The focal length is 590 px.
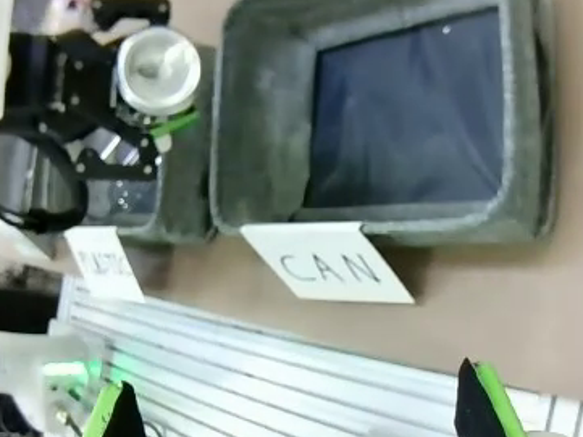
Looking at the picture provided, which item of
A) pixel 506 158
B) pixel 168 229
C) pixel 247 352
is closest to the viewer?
pixel 506 158

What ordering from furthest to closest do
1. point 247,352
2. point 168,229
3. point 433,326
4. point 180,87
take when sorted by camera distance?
1. point 247,352
2. point 168,229
3. point 433,326
4. point 180,87

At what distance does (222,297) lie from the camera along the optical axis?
24.58 inches

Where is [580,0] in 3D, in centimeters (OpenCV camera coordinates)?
(22.9, -17.6, 41.0)

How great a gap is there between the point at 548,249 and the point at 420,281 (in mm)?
109

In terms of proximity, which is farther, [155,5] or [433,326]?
[433,326]

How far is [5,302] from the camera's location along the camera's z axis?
6.484ft

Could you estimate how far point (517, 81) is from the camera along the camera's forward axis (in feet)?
1.13

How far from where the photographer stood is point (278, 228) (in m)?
0.47

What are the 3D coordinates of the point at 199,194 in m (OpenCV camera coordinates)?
(-0.099, -0.027, 0.632)

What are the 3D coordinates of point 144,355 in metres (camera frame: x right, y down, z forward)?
(-0.240, 0.223, 0.925)

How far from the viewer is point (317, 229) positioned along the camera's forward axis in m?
0.43

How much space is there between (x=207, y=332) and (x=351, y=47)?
46.4 centimetres

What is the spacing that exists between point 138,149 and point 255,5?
20.7 centimetres

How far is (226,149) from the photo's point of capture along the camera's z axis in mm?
544

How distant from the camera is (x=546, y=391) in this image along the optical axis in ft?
1.24

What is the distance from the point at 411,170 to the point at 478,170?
64 mm

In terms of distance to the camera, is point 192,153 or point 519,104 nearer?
point 519,104

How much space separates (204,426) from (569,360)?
1.870 ft

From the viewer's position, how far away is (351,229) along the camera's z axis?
16.25 inches

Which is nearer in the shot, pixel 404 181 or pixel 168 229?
pixel 404 181

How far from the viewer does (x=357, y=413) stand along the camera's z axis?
0.63m
